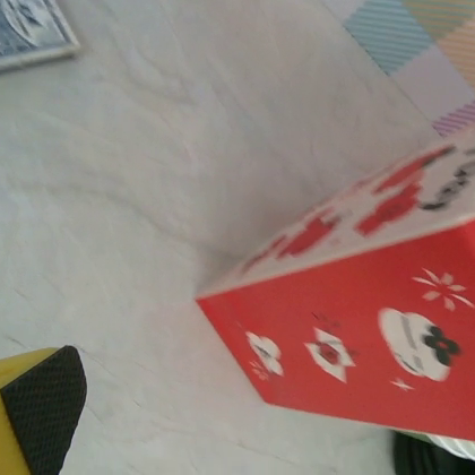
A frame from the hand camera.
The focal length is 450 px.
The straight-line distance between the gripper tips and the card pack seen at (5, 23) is 14 inches.
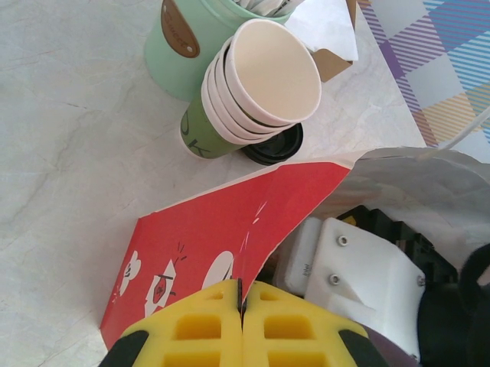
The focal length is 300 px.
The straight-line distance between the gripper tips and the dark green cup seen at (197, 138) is 9 inches.
